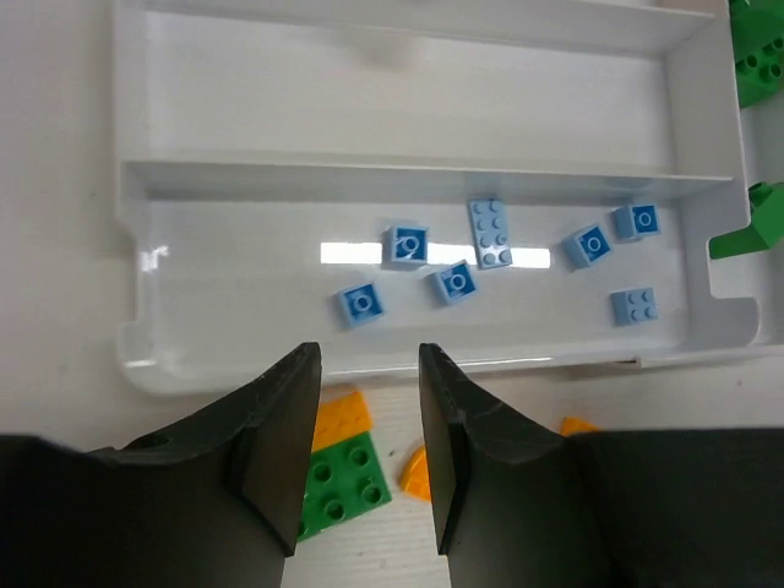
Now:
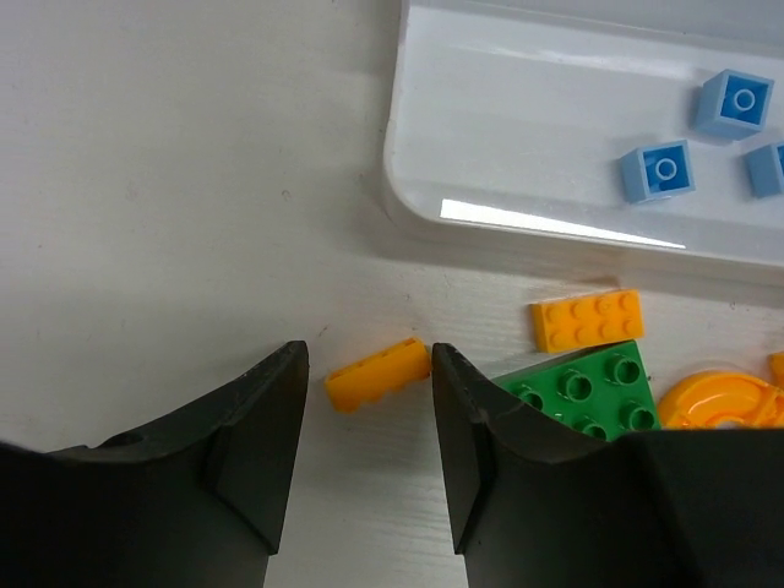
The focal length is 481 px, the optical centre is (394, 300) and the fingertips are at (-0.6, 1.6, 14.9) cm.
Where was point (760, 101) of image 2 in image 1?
[422, 242]
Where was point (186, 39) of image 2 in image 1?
out of view
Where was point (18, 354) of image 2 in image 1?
out of view
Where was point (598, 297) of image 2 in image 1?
[335, 401]
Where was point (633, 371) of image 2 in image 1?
[365, 456]
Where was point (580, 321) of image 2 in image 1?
[324, 424]
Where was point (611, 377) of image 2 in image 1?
[348, 462]
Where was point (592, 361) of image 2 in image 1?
[334, 452]
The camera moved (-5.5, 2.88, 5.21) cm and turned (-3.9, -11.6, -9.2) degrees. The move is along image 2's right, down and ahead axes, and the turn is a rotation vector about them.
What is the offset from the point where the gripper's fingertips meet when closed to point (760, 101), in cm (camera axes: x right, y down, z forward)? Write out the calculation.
In image 1: (422, 242)
Lens distortion: small
Corrected for the turn = (422, 242) rotated by (3.9, 11.6, 9.2) degrees = (535, 219)
Disparity in x = 535 - 760 = -225 px
Pixels from centre = 535 - 394 = 141 px
Depth = (focal length * move right - pixels from centre * move ahead) / disparity = (481 * (-5.5) - 141 * 5.21) / (-225) = (-2645.5 - 734.61) / (-225) = -3380.11 / (-225) = 15.0 cm
Right of the camera ≈ 11.6 cm
Down from the camera ≈ -6.3 cm
Offset = (right, down, depth) - fingertips = (11.6, -6.3, 15.0) - (-0.6, 1.6, 14.9) = (12.2, -7.9, 0.1) cm
Would the fingertips close on that exact spot? no
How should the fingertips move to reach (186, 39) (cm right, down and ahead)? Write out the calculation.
In image 1: out of view, so can't triangulate
Depth ≈ 15.1 cm
Right of the camera = (x - centre x) * depth / focal length = (186 - 394) * 15.1 / 481 = -6.5 cm
Down from the camera = (y - centre y) * depth / focal length = (39 - 300) * 15.1 / 481 = -8.2 cm
Offset = (right, down, depth) - fingertips = (-6.5, -8.2, 15.1) - (-0.6, 1.6, 14.9) = (-5.9, -9.8, 0.2) cm
Would the fingertips close on that exact spot? no
